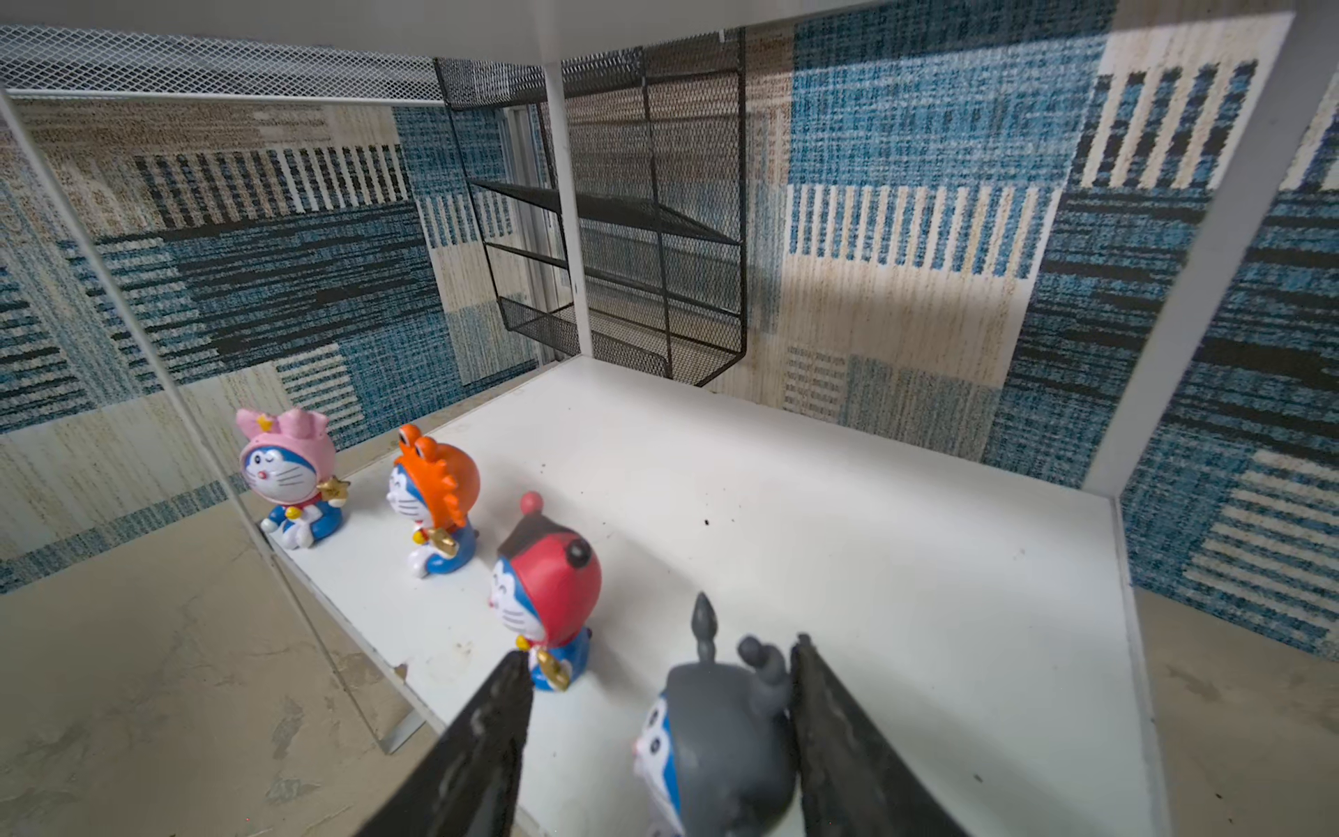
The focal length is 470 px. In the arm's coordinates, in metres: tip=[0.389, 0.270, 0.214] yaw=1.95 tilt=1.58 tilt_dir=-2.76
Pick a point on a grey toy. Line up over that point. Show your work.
Grey toy: pixel (713, 748)
Spot straight below the gripper: (657, 681)
Offset right in the picture ≈ 0.009 m
Offset up in the picture ≈ -0.015 m
Picture right, in the arm's axes = (cos(yaw), sin(yaw)) = (cos(1.95), sin(1.95)) = (-0.370, 0.929)
Picture up, in the arm's axes = (-sin(yaw), cos(yaw)) = (-0.929, -0.370)
Move = offset right · picture right + offset up · picture up = 0.009 · (-0.370, 0.929) + (-0.015) · (-0.929, -0.370) = (0.011, 0.014) m
Target = tip + move = (0.389, 0.270) + (0.011, 0.014) = (0.400, 0.284) m
Distance to move = √(0.011² + 0.014²) = 0.018 m
Lined up before moving (within 0.02 m)? 0.018 < 0.02, so yes
